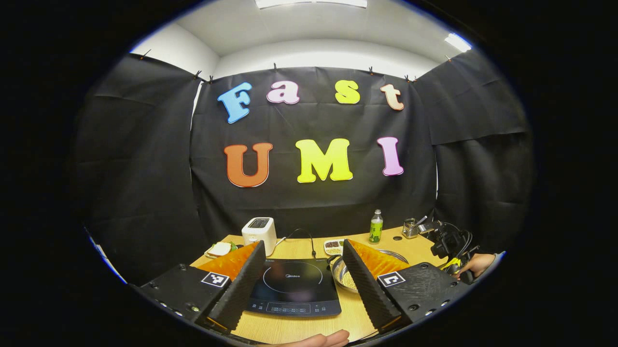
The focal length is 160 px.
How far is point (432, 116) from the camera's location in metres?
0.846

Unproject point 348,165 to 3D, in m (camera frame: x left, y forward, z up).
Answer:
(-0.259, 0.944, 0.077)

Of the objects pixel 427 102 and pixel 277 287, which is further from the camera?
pixel 427 102

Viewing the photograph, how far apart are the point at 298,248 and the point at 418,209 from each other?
864 millimetres

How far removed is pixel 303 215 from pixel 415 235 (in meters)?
0.662

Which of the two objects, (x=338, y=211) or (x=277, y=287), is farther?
(x=338, y=211)

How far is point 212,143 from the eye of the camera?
86.0cm

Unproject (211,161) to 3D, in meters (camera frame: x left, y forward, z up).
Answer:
(0.617, 0.853, 0.111)

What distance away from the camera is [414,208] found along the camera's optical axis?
34.18 inches

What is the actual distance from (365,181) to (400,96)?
0.890 meters

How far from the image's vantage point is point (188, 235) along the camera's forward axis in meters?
0.656

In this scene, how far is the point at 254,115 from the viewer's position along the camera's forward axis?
923 mm

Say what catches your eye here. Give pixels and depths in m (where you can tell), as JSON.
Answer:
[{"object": "pot", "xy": [341, 276]}, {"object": "cooktop", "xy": [292, 287], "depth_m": 0.345}]

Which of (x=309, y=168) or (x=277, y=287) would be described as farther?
(x=309, y=168)

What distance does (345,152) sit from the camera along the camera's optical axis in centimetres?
94.8

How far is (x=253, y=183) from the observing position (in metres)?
0.891

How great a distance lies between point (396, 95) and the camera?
0.947 meters

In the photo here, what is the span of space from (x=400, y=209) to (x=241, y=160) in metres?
1.100
